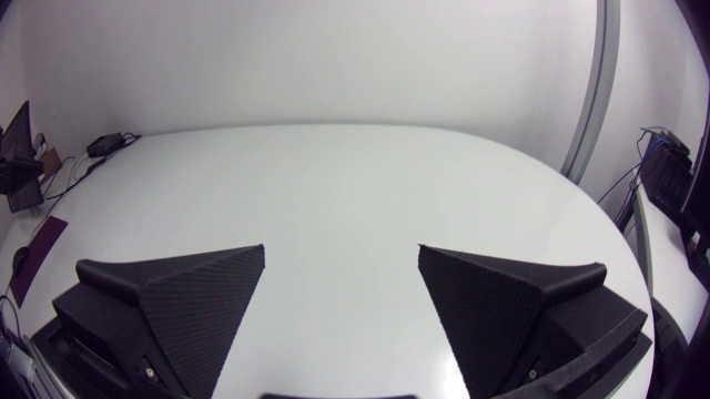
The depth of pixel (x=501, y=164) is 52.5 cm.
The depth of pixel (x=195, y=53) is 60.3 cm.
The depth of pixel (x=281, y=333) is 25.5 cm.
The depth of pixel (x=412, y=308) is 27.5 cm.
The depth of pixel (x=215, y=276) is 6.8 cm.
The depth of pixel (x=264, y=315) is 27.2 cm.
